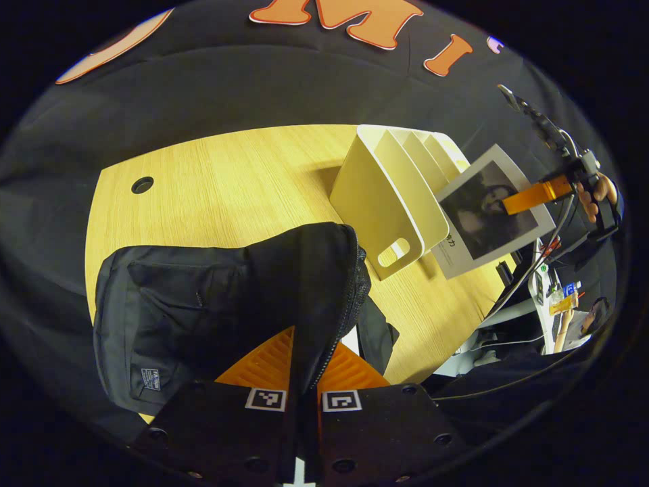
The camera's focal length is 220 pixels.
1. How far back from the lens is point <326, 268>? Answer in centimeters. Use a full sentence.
Relative to the camera, point <326, 268> sits at a depth of 13.0 centimeters.
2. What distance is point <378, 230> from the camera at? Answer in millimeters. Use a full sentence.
Measured from the camera, point <378, 230> is 368 millimeters away.
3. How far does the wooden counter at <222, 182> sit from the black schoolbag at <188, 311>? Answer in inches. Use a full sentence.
A string stretched from the black schoolbag at <188, 311> to the wooden counter at <222, 182> would measure 12.3 inches.
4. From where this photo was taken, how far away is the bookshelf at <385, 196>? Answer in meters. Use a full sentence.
The distance between the lens and the bookshelf at <385, 196> is 0.322 meters.
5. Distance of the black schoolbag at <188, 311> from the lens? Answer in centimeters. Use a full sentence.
The black schoolbag at <188, 311> appears at a camera distance of 24.7 centimeters.
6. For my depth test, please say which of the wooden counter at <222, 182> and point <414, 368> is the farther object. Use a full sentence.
Of the wooden counter at <222, 182> and point <414, 368>, the more distant from the viewpoint is the wooden counter at <222, 182>.
